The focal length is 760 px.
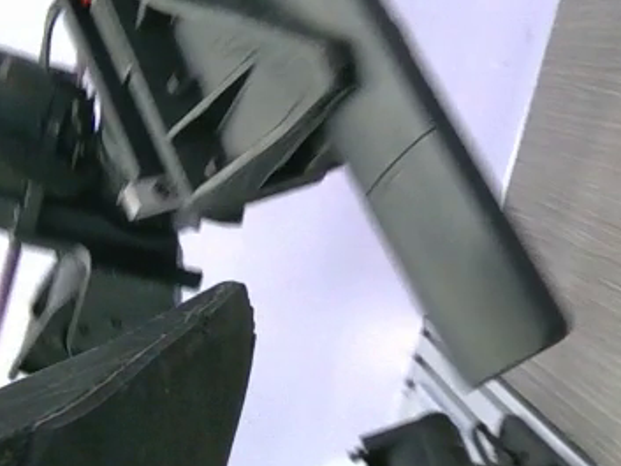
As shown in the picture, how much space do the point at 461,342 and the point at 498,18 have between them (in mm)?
630

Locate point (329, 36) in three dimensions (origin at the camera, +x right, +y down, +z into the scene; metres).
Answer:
(0.005, -0.048, 0.189)

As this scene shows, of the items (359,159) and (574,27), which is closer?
(359,159)

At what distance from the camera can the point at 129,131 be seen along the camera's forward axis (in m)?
0.258

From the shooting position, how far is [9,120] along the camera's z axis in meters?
0.323

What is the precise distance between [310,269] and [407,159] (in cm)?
59.8

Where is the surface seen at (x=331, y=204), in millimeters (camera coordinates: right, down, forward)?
(24, -28, 761)

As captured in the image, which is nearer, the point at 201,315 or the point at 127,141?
the point at 201,315

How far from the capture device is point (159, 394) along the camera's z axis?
4.46 inches

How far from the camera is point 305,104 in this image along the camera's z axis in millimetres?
198

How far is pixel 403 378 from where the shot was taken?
2.720ft

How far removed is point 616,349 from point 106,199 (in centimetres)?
34.8

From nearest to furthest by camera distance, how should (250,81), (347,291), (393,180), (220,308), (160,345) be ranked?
(160,345) < (220,308) < (393,180) < (250,81) < (347,291)

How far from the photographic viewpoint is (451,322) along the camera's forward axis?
0.180m

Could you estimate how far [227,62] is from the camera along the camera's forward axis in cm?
22.9

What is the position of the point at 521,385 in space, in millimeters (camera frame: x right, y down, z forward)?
(176, 128, 616)

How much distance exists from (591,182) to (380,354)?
1.078 feet

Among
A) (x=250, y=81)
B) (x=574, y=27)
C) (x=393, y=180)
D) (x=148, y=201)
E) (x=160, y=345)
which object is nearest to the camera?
(x=160, y=345)

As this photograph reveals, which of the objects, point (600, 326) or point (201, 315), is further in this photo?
point (600, 326)

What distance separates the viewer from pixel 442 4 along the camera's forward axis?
73.0 centimetres

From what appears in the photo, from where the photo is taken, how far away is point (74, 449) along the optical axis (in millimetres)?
91

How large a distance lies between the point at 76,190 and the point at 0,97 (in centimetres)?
4.5

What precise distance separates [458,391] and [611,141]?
28.9cm
